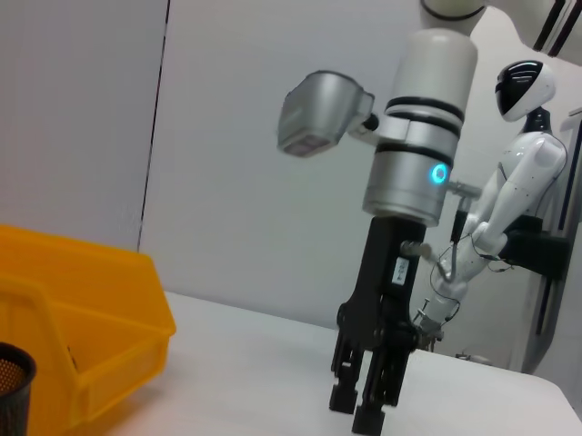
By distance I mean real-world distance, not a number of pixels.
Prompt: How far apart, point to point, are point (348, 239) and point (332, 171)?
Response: 3.9 inches

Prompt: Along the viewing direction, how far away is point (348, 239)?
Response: 30.4 inches

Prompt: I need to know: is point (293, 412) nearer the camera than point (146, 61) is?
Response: yes

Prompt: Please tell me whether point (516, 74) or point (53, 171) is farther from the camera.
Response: point (516, 74)

